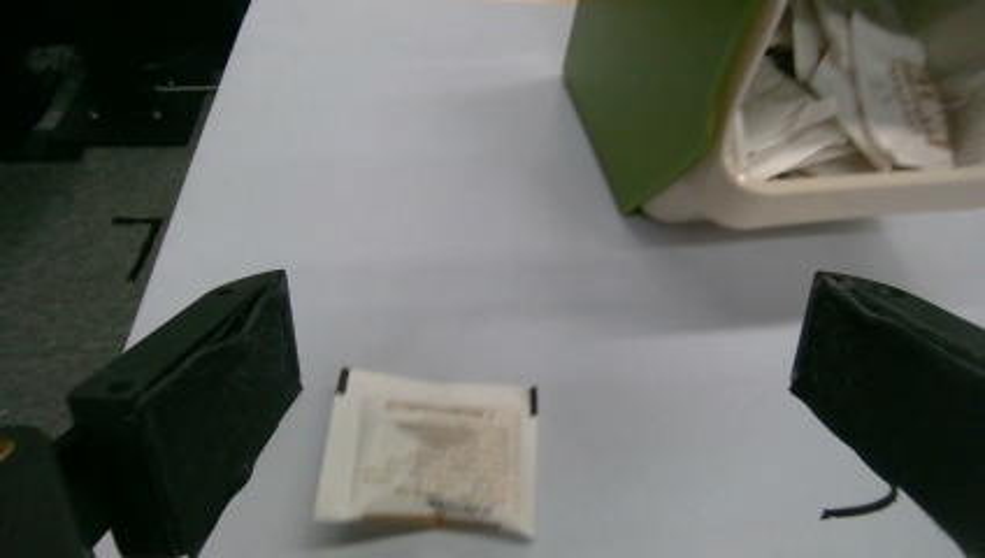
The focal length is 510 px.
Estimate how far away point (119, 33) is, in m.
1.132
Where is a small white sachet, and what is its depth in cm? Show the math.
Position in the image: (428, 452)
Edges: (326, 444), (535, 462)
Size in pixels = √((535 − 326)² + (462 − 444)²) = 210 px
True size ≈ 6.6 cm
Depth = focal length × true size ÷ size in pixels = 510 × 6.6 ÷ 210 = 16.0 cm
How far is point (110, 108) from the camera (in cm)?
119.3
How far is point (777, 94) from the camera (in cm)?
19.5
